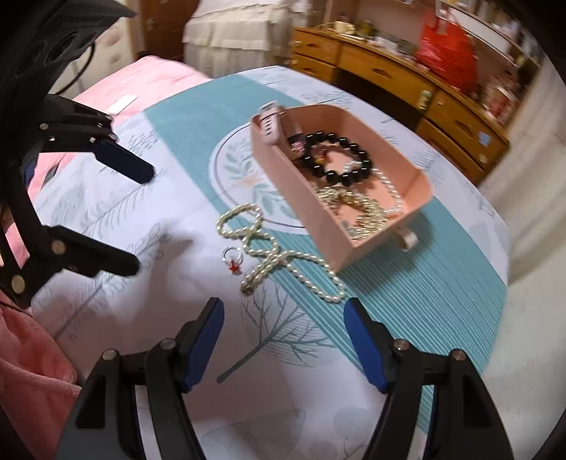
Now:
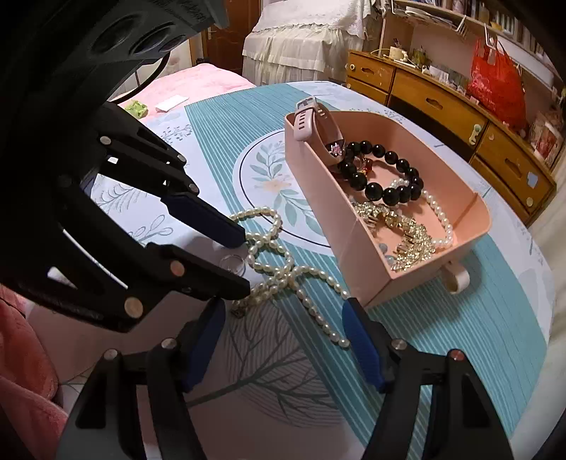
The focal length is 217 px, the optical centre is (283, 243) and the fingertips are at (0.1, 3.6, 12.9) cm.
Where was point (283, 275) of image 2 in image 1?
[274, 255]
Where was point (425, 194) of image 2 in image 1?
[376, 171]
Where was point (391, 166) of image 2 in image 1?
[344, 149]
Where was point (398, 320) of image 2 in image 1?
[365, 275]
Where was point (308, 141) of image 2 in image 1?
[276, 144]
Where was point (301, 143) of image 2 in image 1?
[270, 146]
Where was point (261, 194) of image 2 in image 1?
[240, 191]
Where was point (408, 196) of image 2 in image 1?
[361, 176]
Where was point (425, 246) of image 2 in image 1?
[378, 217]
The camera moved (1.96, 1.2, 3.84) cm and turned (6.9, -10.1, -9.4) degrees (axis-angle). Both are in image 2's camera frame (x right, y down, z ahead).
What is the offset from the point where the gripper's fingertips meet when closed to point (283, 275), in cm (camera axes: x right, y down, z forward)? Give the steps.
In image 1: (274, 255)
Lens distortion: small
Without the rotation = (274, 255) rotated by (-6.9, 10.1, 9.4) degrees = (308, 283)
Disparity in x = 308 - 283 = 25 px
Pixels from centre = 308 - 283 = 25 px
Depth = (focal length · move right - pixels from centre · move ahead) / disparity = (217 · 1.96 - 25 · 3.84) / 25 = (425.32 - 96) / 25 = 329.32 / 25 = 13.2 cm
Right of the camera = (x - centre x) · depth / focal length = (283 - 283) · 13.2 / 217 = 0.0 cm
Down from the camera = (y - centre y) · depth / focal length = (275 - 243) · 13.2 / 217 = 1.9 cm
Offset = (right, down, depth) - fingertips = (0.0, 1.9, 13.2) - (0.1, 3.6, 12.9) = (-0.1, -1.7, 0.3) cm
If I closed now, would that point be between the fingertips? maybe
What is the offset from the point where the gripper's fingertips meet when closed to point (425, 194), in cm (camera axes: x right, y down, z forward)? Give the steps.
In image 1: (376, 171)
Lens distortion: noticeable, but triangulation still works here
Without the rotation = (376, 171) rotated by (-6.9, 10.1, 9.4) degrees = (431, 214)
Disparity in y = 214 - 194 = 20 px
Pixels from centre = 214 - 243 = -29 px
Depth = (focal length · move down - pixels from centre · move ahead) / disparity = (217 · 1.2 - (-29) · 3.84) / 20 = (260.4 - (-111.36)) / 20 = 371.76 / 20 = 18.6 cm
Right of the camera ≈ 14.7 cm
Down from the camera ≈ -5.1 cm
Offset = (right, down, depth) - fingertips = (14.7, -5.1, 18.6) - (0.1, 3.6, 12.9) = (14.6, -8.7, 5.7) cm
If I closed now, would that point be between the fingertips? no
